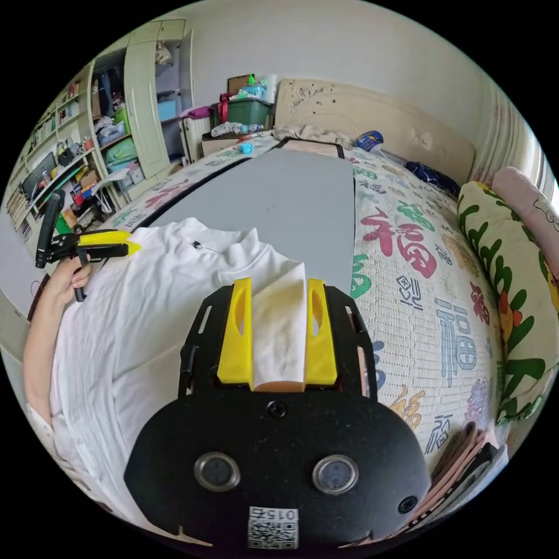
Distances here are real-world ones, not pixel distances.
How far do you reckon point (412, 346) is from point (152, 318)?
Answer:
Approximately 0.453 meters.
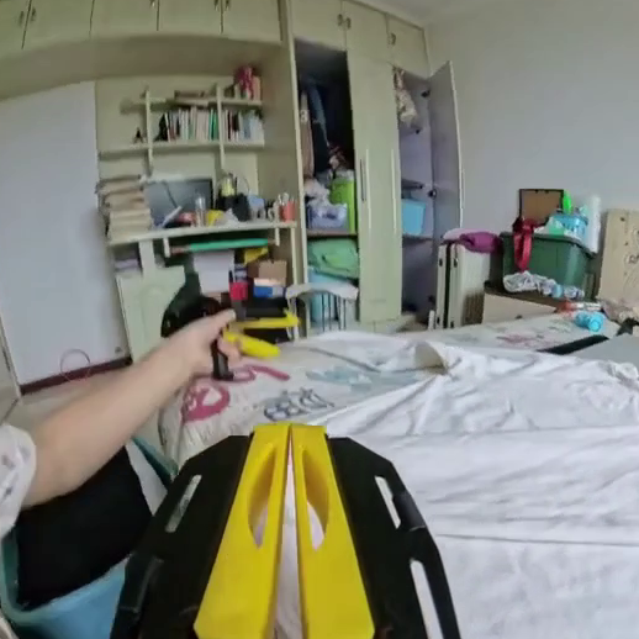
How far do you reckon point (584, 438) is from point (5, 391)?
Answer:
Approximately 3.543 meters.
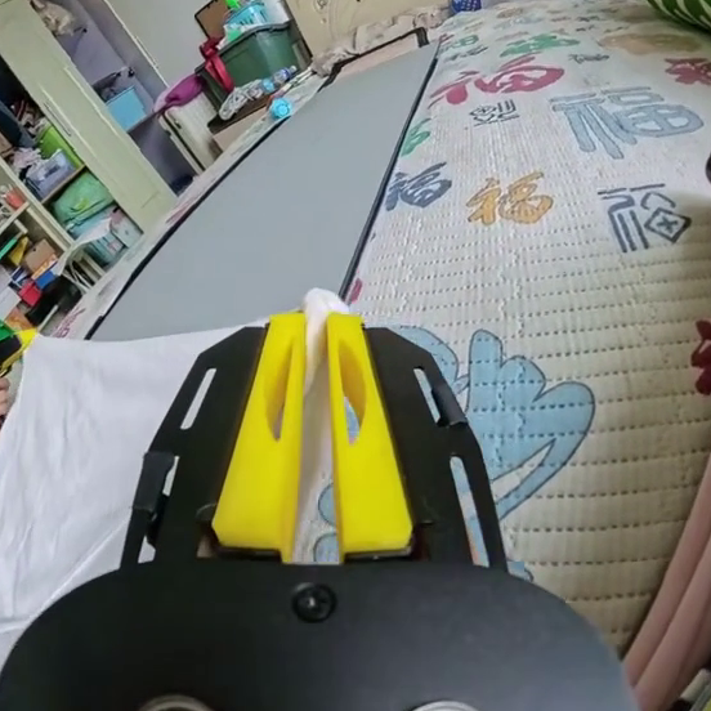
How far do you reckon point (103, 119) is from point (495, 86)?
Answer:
Approximately 3.304 meters.
